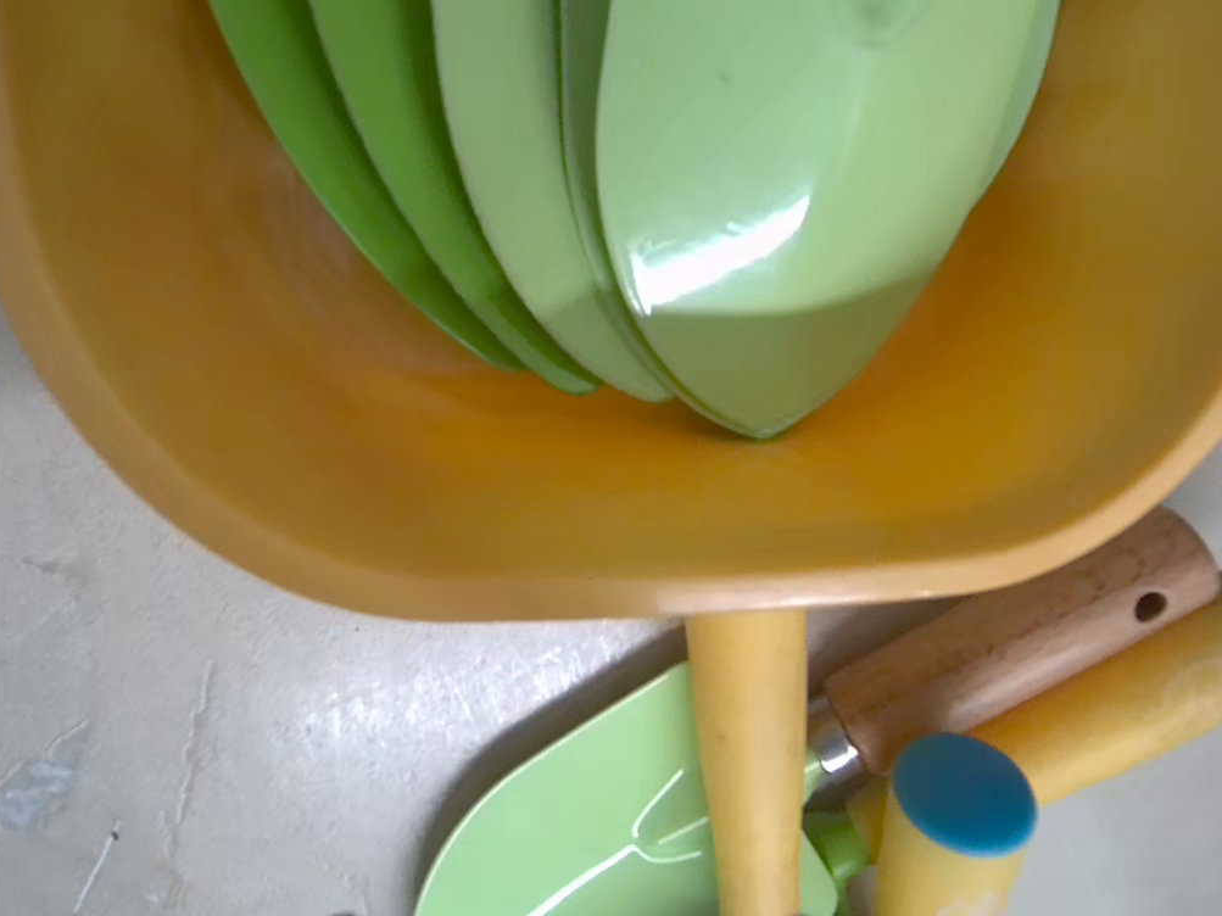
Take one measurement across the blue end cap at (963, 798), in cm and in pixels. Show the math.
Physical size ≈ 2.2 cm
Edge pixels: (940, 845), (990, 745)
Size in pixels = √((990 - 940)² + (845 - 745)²) = 112 px
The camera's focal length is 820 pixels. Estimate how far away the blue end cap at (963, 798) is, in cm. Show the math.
Distance from the camera = focal length × physical size / size in pixels = 820 × 2.2 / 112 = 16.1 cm
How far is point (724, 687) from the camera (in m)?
0.157
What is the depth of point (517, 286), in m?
0.124
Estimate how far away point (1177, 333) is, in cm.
11.8
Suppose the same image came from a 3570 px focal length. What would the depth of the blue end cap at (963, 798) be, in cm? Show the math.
Distance from the camera = focal length × physical size / size in pixels = 3570 × 2.2 / 112 = 70.1 cm
